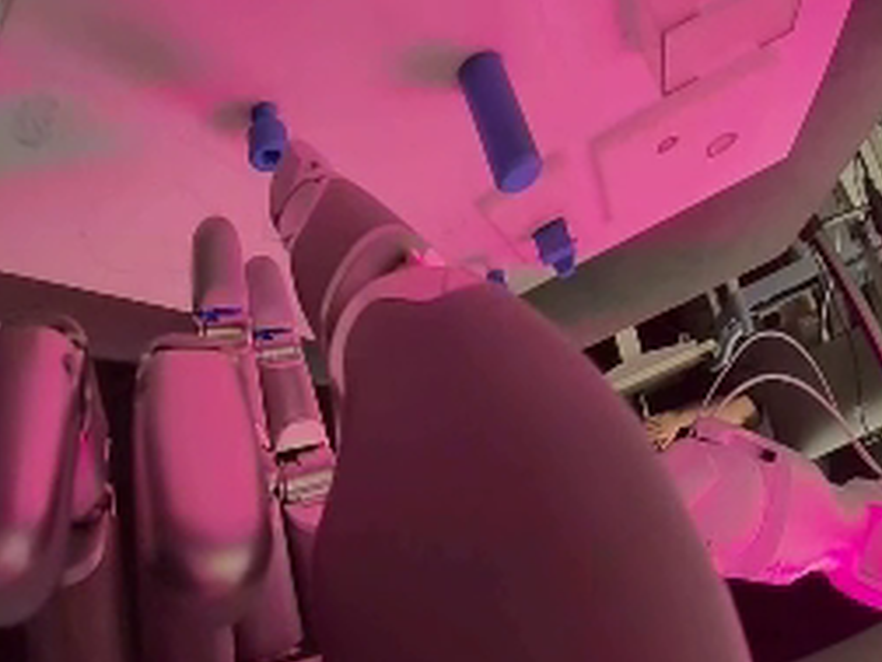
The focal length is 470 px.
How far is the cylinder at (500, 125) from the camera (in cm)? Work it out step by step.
True size ~ 4.2 cm
Edge pixels: (473, 54), (524, 188)
Apparent size = sqrt((524 - 473)**2 + (188 - 54)**2) = 143 px
Distance = focal length * true size / apparent size = 470 * 4.2 / 143 = 13.8 cm
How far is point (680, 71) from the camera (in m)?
0.15
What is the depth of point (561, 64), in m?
0.17
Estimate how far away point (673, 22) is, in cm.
12.9
